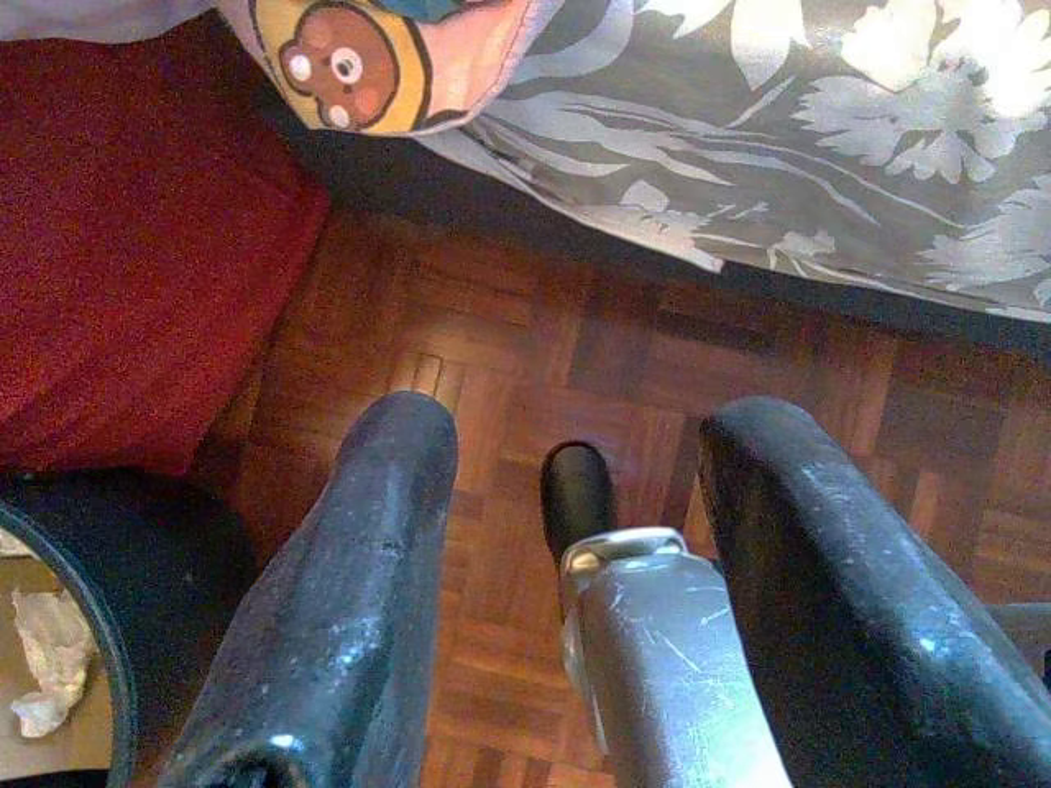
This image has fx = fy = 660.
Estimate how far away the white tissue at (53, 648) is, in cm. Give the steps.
Real size ~ 10.5 cm
Edges: (52, 729), (54, 593)
Size in pixels = sqrt((54 - 52)**2 + (729 - 593)**2) = 136 px
Distance = focal length * real size / size in pixels = 660 * 10.5 / 136 = 51.0 cm
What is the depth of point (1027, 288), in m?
0.419
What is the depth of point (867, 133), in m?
0.308
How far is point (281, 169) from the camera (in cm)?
54.9
